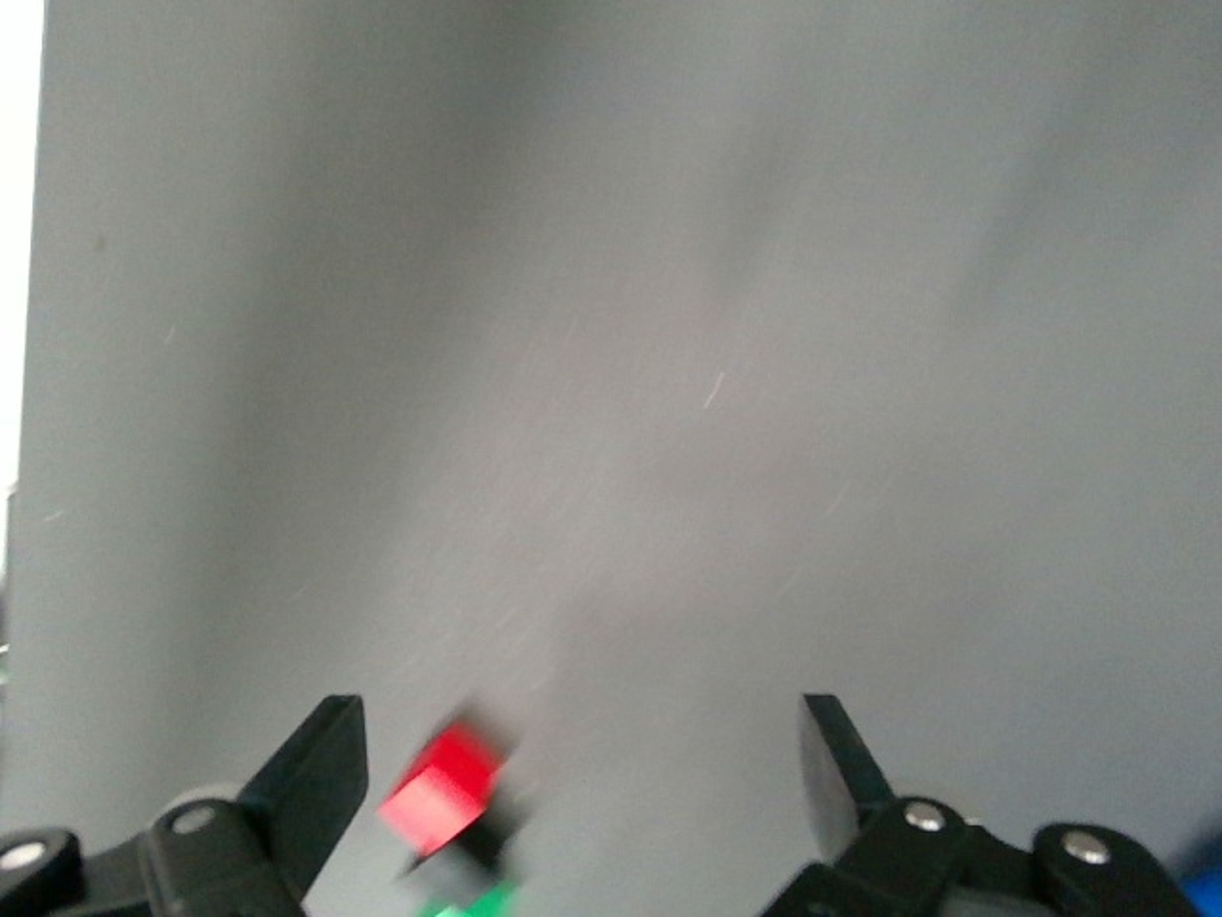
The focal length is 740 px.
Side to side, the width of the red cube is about 3.9 centimeters.
